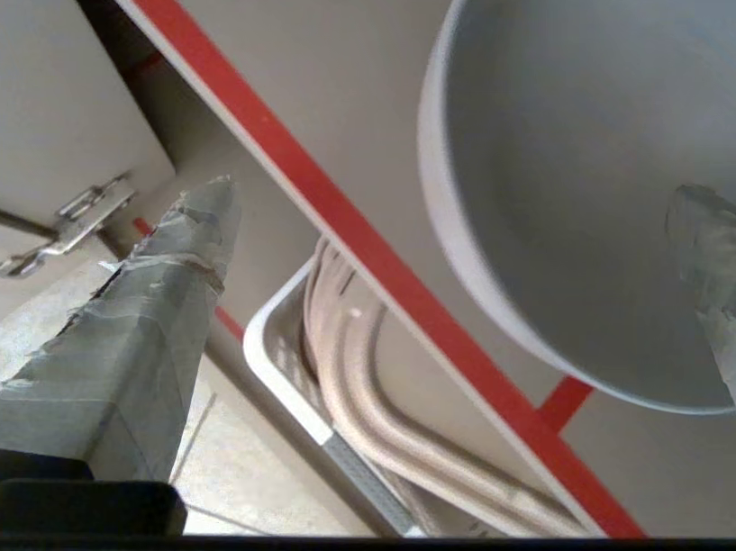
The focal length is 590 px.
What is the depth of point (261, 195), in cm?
57.6
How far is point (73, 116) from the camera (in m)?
0.312
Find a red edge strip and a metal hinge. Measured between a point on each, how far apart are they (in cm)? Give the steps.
Red edge strip: at (372, 257), depth ≈ 16.7 cm
Metal hinge: at (100, 201), depth ≈ 43.8 cm
Offset in the image plane ≈ 22.3 cm
Depth offset = 43.8 − 16.7 = 27.1 cm
Total distance = √(offset in the image plane² + depth offset²) = √(22.3² + 27.1²) = 35.1 cm
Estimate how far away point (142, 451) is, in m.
0.083
